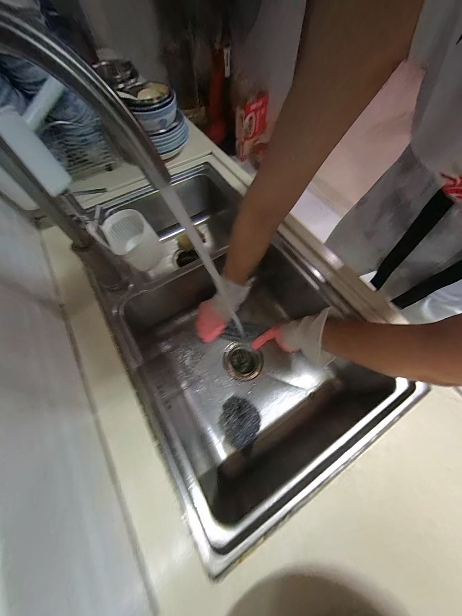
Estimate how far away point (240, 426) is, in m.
0.460
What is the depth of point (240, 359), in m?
0.568
